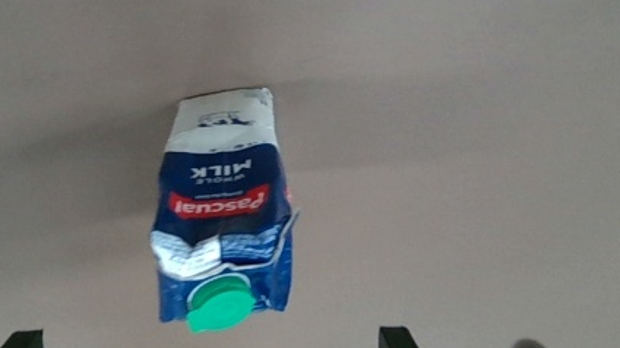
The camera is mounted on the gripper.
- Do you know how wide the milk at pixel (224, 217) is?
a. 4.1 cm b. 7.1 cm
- b
